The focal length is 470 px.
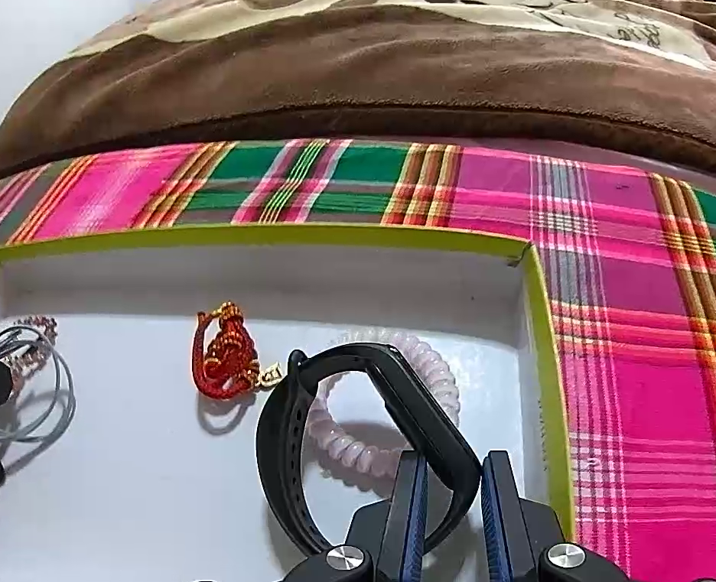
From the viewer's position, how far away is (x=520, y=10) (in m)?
0.70

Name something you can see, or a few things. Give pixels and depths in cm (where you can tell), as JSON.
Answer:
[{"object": "pale pink coiled hair tie", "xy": [422, 372]}, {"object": "black rubber wristband", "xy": [293, 437], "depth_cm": 13.3}, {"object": "red knotted-cord charm", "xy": [223, 357]}]

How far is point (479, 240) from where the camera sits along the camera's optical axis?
163mm

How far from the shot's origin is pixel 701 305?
6.72 inches

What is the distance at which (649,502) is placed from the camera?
11.8 cm

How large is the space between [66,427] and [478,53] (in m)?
0.61

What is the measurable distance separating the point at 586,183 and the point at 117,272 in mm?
244

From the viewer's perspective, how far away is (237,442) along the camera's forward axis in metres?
0.15

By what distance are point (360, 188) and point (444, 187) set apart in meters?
0.04

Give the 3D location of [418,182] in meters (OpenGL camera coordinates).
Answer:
(0.030, 0.058, -0.244)

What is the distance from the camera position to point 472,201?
0.23 meters

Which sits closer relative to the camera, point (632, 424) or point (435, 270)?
point (632, 424)

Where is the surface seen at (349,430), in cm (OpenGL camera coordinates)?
(-0.4, -4.4, -14.7)

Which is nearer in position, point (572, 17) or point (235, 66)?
point (235, 66)

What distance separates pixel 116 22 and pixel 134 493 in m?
1.04

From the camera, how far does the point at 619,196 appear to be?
0.745 ft

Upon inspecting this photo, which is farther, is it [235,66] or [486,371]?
[235,66]

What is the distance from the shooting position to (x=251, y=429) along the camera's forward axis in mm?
153
